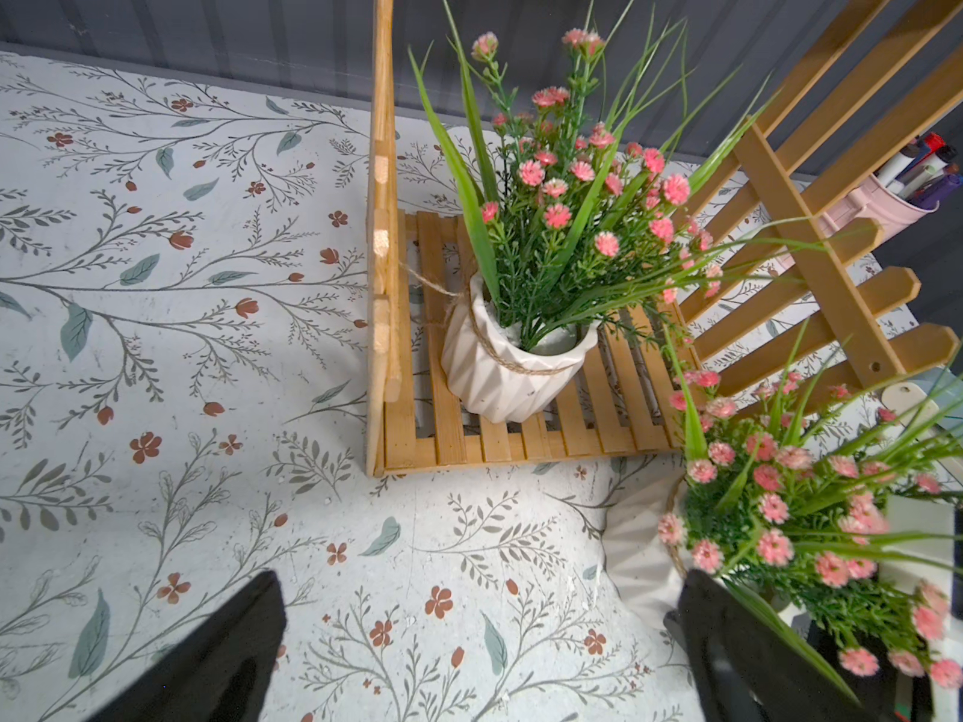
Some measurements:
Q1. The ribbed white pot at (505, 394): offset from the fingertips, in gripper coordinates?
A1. In gripper coordinates, the offset from the fingertips to the ribbed white pot at (505, 394) is 17 mm to the right, 45 mm down and 155 mm forward.

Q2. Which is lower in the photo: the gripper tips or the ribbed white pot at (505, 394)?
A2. The gripper tips are lower in the photo.

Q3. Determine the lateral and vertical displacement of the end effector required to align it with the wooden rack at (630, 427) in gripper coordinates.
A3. To line the gripper up with the wooden rack at (630, 427) in its own frame, it should move 120 mm to the right and 101 mm down.

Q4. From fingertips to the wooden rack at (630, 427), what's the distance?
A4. The wooden rack at (630, 427) is located 255 mm from the end effector's fingertips.

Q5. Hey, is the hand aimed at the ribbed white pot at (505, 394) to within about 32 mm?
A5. no

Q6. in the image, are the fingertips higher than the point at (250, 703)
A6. Yes.

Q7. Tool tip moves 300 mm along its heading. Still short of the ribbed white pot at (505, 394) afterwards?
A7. no

